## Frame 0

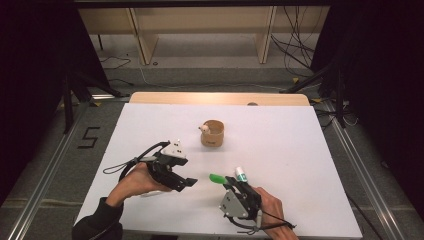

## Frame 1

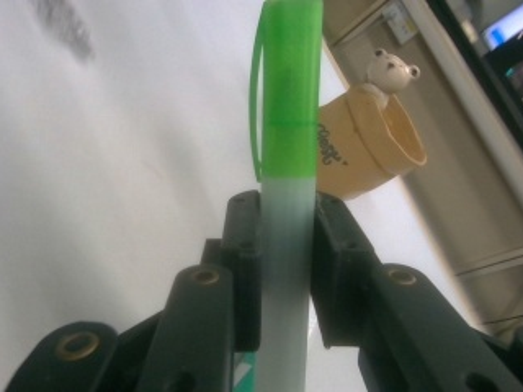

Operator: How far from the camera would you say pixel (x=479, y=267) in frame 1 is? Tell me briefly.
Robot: 163.4 cm.
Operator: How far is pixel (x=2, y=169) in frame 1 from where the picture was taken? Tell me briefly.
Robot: About 13.0 cm.
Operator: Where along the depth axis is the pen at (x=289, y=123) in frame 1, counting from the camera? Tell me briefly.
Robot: Approximately 8.0 cm.
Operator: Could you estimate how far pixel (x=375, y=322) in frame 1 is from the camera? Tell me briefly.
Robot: Depth: 6.5 cm.
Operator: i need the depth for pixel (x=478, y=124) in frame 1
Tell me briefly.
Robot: It's about 145.2 cm away.
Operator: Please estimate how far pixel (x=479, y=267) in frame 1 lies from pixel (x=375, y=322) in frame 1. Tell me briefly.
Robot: Approximately 186.9 cm.
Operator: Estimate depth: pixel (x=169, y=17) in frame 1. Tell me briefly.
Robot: Roughly 25.3 cm from the viewpoint.
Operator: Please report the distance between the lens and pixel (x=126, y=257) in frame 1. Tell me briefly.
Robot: 15.1 cm or so.
